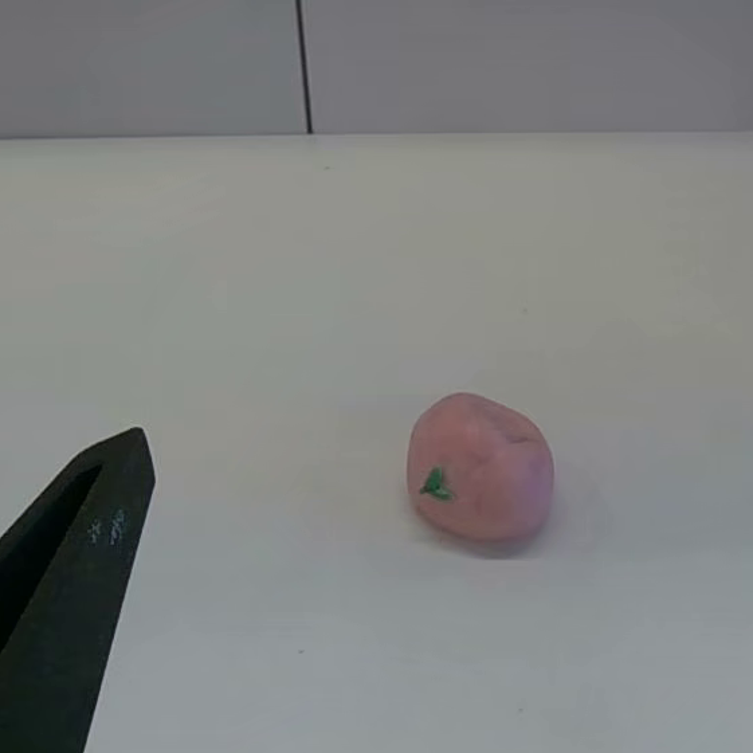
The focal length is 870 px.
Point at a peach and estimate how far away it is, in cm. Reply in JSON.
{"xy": [481, 470], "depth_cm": 31.5}
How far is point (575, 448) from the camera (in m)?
0.380
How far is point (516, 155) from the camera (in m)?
0.619
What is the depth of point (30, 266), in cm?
51.4
